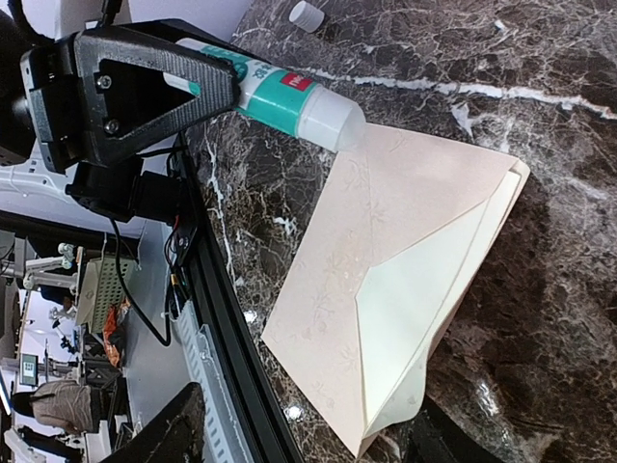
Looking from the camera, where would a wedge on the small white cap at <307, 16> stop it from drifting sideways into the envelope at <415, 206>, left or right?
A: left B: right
B

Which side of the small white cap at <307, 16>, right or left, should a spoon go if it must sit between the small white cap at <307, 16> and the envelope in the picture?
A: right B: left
A

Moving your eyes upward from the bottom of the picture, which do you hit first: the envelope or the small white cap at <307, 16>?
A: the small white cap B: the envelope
B

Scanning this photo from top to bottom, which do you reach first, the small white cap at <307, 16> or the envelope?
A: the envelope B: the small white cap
B

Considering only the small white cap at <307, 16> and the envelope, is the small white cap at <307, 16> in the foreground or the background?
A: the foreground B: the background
B

